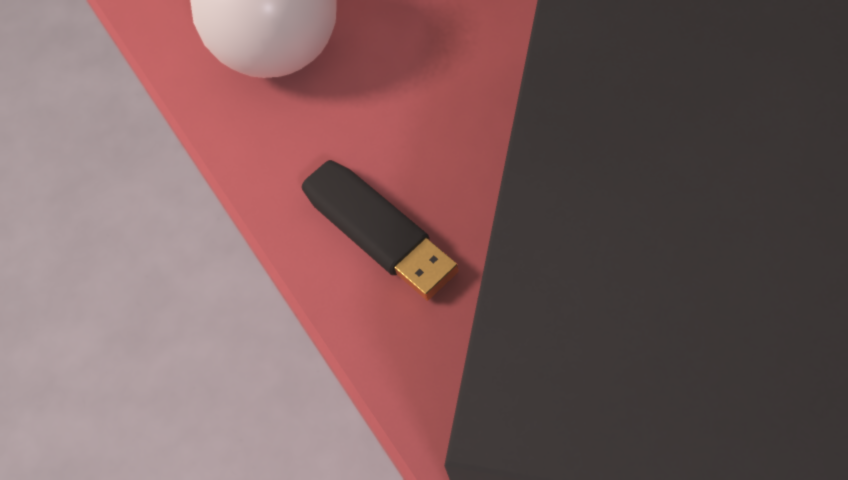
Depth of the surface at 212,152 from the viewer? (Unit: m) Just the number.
0.277
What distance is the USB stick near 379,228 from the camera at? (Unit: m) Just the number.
0.248
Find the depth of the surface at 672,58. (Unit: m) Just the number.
0.199
